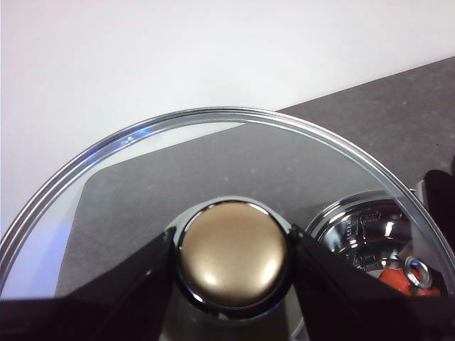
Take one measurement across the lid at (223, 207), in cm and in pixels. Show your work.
Actual span ≈ 20.2 cm
Edge pixels: (24, 207), (423, 207)
Span in pixels = 423 - 24 = 399 px
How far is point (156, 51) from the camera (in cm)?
69.1
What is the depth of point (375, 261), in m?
0.403
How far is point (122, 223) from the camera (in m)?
0.716
